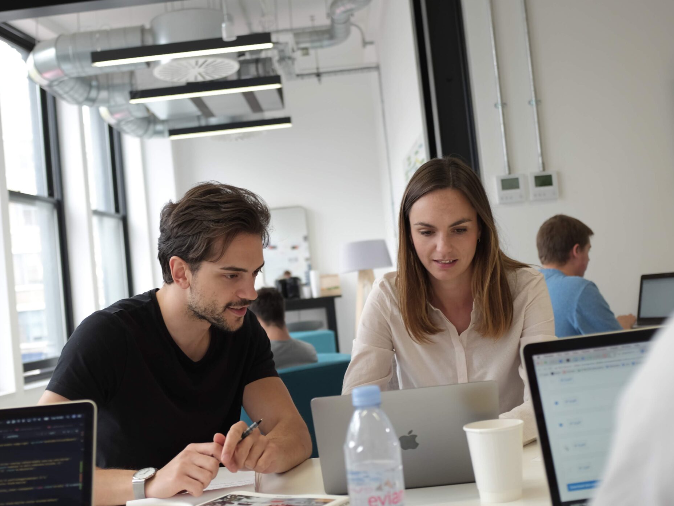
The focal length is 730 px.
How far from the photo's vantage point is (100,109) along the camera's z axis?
22.8 feet

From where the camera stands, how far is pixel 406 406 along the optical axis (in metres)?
1.30

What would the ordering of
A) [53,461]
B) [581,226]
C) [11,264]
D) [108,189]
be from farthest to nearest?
[108,189] → [11,264] → [581,226] → [53,461]

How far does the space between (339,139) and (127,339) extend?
7143 mm

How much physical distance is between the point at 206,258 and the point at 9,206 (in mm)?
4033

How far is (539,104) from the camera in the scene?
3.22 meters

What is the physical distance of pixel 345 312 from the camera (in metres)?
8.55

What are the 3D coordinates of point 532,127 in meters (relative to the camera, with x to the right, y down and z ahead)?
(0.85, -0.54, 3.21)

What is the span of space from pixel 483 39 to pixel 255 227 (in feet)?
5.85

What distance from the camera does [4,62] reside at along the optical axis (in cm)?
578

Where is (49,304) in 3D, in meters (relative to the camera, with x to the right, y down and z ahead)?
(-2.48, 0.44, 6.16)

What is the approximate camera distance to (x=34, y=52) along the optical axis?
17.4 feet

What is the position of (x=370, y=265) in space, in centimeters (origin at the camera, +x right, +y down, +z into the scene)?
(29, 11, 641)

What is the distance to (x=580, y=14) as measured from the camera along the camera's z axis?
3.26 meters

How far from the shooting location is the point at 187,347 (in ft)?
6.12

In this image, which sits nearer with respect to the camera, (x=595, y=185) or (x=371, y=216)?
(x=595, y=185)

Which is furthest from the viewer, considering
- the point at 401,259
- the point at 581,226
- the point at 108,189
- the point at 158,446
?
the point at 108,189

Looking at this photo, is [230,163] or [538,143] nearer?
[538,143]

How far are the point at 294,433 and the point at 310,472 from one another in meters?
0.13

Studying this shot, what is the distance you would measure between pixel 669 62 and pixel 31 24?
4968mm

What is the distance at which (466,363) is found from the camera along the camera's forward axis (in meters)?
1.98

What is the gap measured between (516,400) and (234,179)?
7009 mm

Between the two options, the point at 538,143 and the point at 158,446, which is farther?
the point at 538,143
